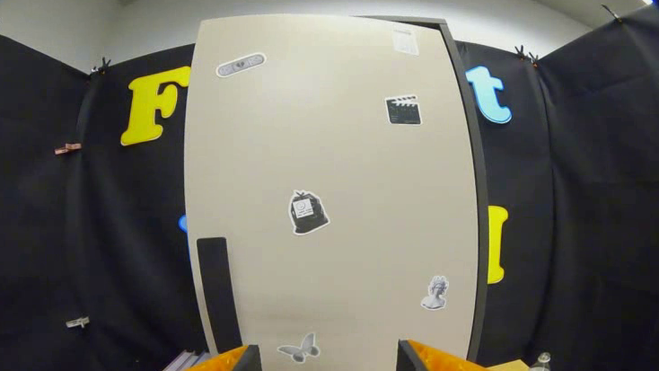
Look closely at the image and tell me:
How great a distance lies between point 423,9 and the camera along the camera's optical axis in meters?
1.022

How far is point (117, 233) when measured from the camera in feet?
2.194

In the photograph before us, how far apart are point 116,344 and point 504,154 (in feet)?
4.974

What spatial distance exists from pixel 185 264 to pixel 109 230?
10.71 inches

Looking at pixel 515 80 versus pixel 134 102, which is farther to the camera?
pixel 515 80

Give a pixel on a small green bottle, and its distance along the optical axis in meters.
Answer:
(537, 370), 0.400 meters

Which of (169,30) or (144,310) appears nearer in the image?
(144,310)

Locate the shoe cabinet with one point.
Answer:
(333, 238)

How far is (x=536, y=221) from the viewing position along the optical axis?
89.9cm

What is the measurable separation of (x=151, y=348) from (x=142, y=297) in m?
0.190

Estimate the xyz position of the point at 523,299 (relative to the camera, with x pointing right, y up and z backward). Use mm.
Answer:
(747, -466, -860)

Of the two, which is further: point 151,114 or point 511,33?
point 511,33

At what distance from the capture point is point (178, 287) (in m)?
0.674

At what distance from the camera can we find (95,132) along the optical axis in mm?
731

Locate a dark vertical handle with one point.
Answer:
[218,292]

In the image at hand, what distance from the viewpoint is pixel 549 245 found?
88.1 centimetres

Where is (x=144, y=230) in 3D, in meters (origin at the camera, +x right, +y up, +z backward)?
(-0.514, -0.126, -0.697)

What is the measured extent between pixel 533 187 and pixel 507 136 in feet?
0.774

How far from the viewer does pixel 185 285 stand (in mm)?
678

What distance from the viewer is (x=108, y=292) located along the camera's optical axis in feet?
2.098
